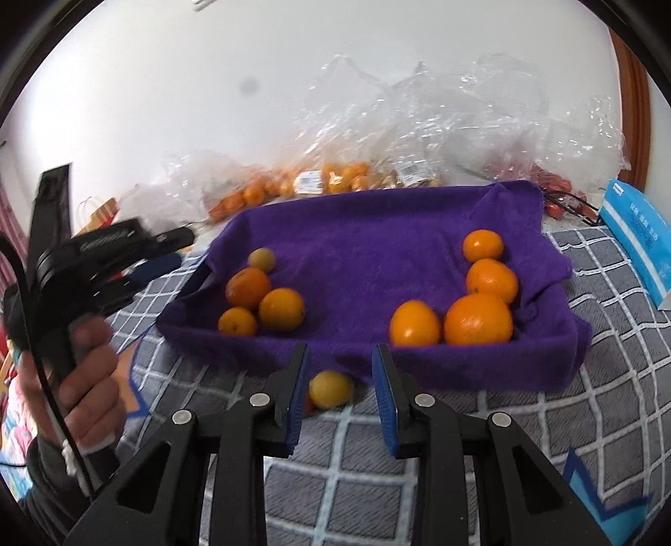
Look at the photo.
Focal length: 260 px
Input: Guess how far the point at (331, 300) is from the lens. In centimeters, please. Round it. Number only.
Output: 22
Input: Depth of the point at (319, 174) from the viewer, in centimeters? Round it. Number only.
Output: 37
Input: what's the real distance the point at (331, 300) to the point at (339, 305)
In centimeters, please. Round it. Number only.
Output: 1
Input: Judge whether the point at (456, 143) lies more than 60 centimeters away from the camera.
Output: no
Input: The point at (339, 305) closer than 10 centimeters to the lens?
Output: no
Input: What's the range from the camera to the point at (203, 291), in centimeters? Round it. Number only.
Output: 23
